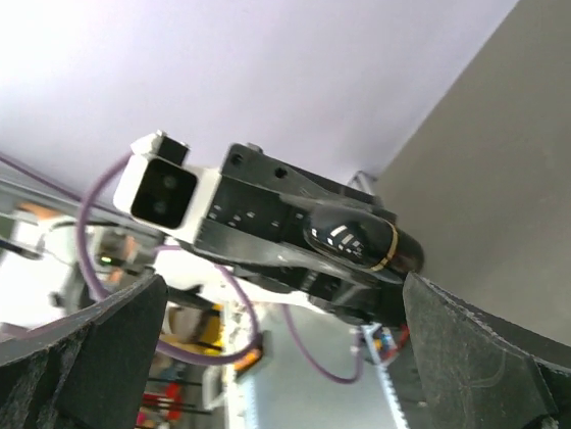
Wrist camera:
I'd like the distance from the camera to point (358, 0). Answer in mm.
594 millimeters.

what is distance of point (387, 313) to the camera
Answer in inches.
20.3 inches.

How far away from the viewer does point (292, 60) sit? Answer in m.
0.634 meters.

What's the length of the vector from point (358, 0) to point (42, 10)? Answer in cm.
43.8 centimeters.

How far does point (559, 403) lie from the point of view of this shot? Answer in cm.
6.2 centimeters.

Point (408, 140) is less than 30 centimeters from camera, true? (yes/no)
No.

